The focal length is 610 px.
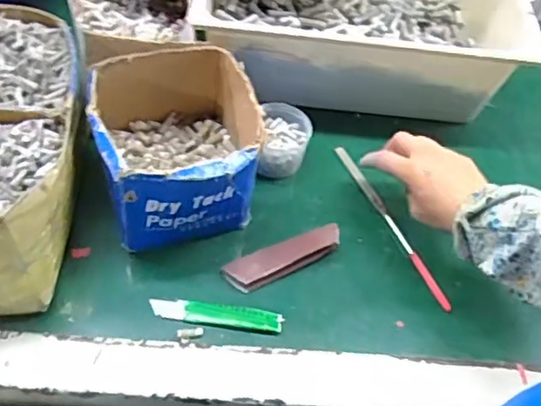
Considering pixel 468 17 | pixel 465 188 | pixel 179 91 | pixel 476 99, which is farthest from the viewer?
pixel 468 17

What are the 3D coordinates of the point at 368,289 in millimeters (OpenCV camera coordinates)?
(91, 81, 580)

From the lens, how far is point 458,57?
2.039ft

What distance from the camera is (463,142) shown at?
2.345 ft

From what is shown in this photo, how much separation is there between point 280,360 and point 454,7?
1.769 ft

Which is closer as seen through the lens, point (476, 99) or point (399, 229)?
point (399, 229)

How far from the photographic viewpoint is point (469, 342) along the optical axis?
565 mm

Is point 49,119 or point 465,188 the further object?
point 465,188

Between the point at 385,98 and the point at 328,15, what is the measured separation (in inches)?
4.65

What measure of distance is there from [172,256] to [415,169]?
0.782ft

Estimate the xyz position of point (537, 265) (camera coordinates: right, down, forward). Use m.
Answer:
(0.207, 0.049, 0.494)

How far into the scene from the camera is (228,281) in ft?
1.85

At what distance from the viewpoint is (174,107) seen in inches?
24.54

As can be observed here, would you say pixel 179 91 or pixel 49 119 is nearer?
pixel 49 119

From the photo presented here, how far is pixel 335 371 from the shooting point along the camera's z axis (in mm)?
519

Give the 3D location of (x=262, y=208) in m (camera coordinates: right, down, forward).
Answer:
(-0.008, 0.006, 0.625)

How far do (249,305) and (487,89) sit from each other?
34.6 cm

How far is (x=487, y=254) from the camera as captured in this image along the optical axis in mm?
522

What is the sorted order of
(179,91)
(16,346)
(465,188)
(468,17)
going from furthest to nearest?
(468,17) > (179,91) > (465,188) > (16,346)

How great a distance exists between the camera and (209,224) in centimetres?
56.8

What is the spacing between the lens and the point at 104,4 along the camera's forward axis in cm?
65.7

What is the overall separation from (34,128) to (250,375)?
27.1 centimetres

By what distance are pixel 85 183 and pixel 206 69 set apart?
0.534 feet
